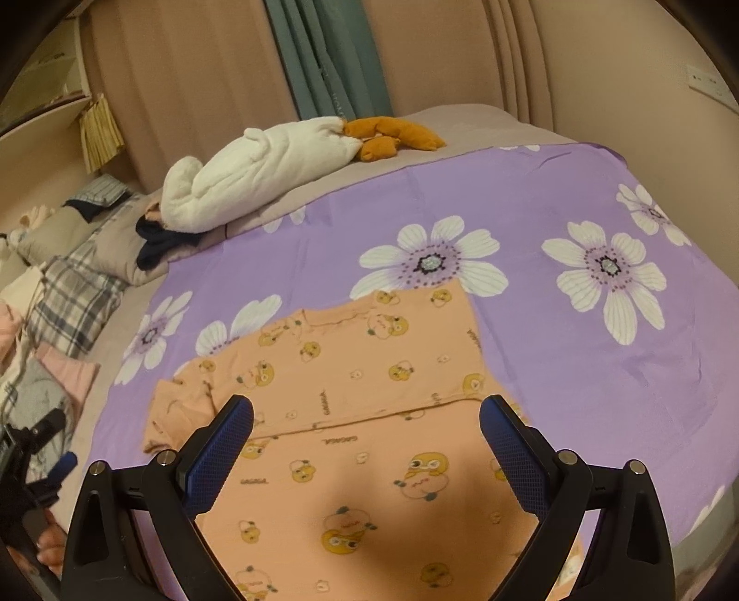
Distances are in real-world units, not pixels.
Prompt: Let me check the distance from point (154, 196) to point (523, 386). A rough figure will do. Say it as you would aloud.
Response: One hundred thirty-seven centimetres

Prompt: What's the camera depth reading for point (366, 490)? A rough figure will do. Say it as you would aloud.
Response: Twenty-one centimetres

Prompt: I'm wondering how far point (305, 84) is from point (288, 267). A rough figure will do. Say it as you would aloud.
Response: One hundred four centimetres

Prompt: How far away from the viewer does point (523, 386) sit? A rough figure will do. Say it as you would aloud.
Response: Twenty-five centimetres

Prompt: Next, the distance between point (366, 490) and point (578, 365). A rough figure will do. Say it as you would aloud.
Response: Twenty-five centimetres

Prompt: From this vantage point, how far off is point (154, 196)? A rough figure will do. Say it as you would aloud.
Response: Eighty-eight centimetres

